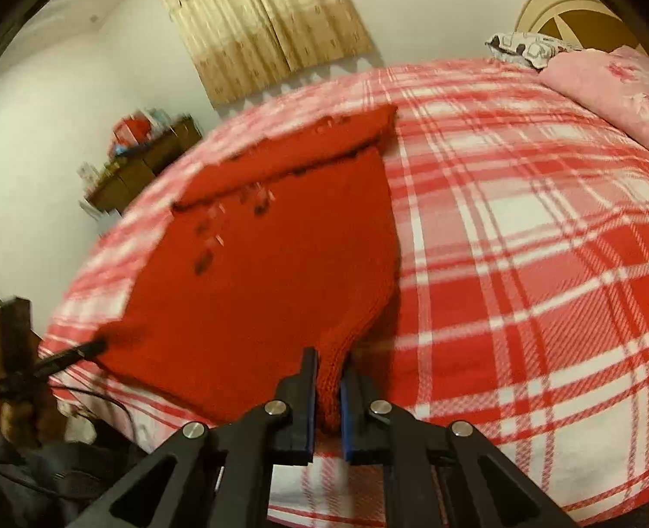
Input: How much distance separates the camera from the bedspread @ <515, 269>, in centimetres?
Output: 13.1 centimetres
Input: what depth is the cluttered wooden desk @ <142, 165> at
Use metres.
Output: 1.678 metres
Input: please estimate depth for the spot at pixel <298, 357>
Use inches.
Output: 5.9 inches
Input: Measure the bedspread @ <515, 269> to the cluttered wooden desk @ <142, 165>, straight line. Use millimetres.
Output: 2357 millimetres
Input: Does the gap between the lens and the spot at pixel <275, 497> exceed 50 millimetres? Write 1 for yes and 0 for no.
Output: 1
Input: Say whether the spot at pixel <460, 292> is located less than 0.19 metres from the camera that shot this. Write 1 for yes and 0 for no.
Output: 1
